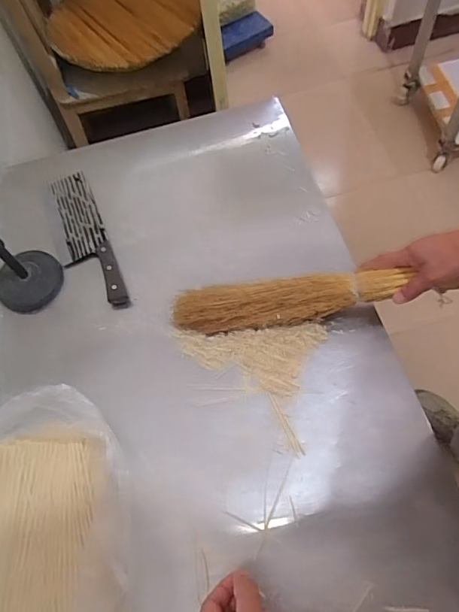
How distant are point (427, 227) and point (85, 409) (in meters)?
1.722

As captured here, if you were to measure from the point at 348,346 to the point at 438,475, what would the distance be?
8.18 inches

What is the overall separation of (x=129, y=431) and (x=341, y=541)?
1.034ft

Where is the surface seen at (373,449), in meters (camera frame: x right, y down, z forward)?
(0.197, 0.196, 0.631)

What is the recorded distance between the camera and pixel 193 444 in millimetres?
645

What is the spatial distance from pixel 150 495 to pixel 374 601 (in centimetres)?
30.3

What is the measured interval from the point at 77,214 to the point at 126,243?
0.115 m

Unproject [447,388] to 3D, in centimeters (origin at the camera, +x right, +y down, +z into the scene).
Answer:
(66.4, 25.1, 140.5)

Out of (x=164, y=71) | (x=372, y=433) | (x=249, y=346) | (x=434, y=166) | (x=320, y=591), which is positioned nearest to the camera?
(x=320, y=591)

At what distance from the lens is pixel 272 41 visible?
2.108 meters

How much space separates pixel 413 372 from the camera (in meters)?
1.450

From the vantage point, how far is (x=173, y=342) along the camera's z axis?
72.0 centimetres

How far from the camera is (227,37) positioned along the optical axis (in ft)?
6.815

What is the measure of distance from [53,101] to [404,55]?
1.538 metres

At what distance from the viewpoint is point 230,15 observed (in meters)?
2.035

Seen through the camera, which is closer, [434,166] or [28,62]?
[28,62]

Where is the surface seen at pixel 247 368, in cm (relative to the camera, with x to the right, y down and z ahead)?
(2.8, 9.3, 68.9)

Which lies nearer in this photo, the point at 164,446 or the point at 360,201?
the point at 164,446

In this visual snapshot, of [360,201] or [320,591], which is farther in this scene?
[360,201]

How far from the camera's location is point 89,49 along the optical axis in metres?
1.383

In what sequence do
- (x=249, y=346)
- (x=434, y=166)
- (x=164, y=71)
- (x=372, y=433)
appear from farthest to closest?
(x=434, y=166), (x=164, y=71), (x=249, y=346), (x=372, y=433)

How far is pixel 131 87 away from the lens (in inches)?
58.56

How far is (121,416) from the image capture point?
660 millimetres
